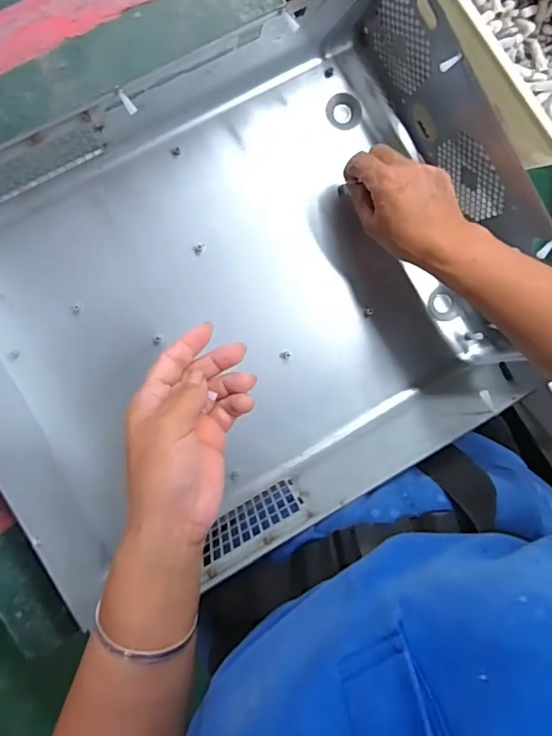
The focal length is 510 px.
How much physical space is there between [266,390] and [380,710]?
0.941 feet

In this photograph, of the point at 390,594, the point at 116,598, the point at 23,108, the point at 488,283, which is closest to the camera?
the point at 390,594

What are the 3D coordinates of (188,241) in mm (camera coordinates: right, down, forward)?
(-79, -116, 432)

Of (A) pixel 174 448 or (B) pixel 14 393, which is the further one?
(B) pixel 14 393

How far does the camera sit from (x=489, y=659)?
20.2 centimetres

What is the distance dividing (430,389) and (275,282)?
172 millimetres

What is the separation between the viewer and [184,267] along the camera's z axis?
435 millimetres

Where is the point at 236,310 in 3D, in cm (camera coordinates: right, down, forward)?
(-3.8, -5.7, 45.3)

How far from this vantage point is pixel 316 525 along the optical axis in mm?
364

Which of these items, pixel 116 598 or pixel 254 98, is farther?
pixel 254 98

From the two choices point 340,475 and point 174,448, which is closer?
point 174,448

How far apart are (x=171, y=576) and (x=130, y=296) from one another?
0.229 m

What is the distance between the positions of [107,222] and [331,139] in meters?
0.214

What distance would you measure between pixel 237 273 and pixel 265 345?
0.071 metres

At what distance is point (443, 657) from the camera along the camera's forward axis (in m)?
0.210

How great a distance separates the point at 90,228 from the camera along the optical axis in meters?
0.409

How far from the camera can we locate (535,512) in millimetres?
369

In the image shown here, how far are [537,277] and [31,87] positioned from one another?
42.9 cm

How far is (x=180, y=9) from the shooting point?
40.3cm

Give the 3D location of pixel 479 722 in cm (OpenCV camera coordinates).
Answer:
(6.6, 11.5, 19.0)

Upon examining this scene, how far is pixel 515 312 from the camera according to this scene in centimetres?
35.0

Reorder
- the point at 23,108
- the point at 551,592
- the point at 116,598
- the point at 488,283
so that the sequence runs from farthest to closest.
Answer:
1. the point at 23,108
2. the point at 488,283
3. the point at 116,598
4. the point at 551,592

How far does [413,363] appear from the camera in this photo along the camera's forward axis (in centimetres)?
47.7
